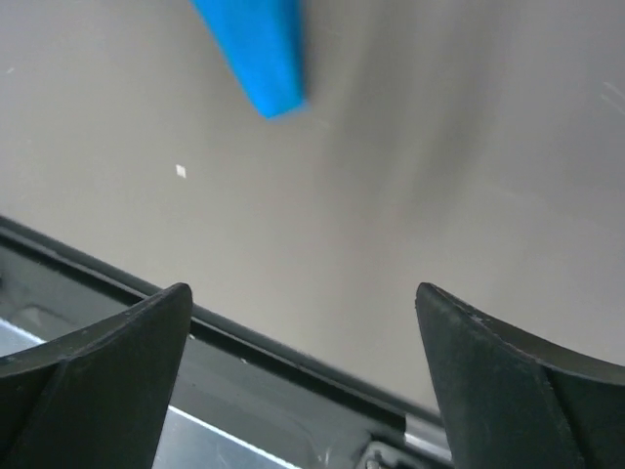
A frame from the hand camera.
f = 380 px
Compute the depth of pixel (x=239, y=117) in camera coordinates. [cm] A rough figure will do.
=> 23 cm from the camera.
Could you check if pixel (x=193, y=417) is closer to the camera than 72 cm?
=> Yes
Give me the depth of pixel (x=87, y=128). [cm] A rough figure will do.
=> Somewhere near 27 cm.
How far from pixel (x=87, y=128) is pixel (x=239, y=117)? [cm] A rough figure will do.
=> My estimate is 12 cm.
Between pixel (x=584, y=284) and pixel (x=451, y=404), how far is it? [cm] A rough figure will do.
=> Close to 15 cm.
Would you say pixel (x=378, y=284) or pixel (x=451, y=404) is farther from the camera?
=> My answer is pixel (x=378, y=284).
How much distance separates the camera from pixel (x=271, y=208)? [cm] A rough figure will do.
=> 25 cm or so.
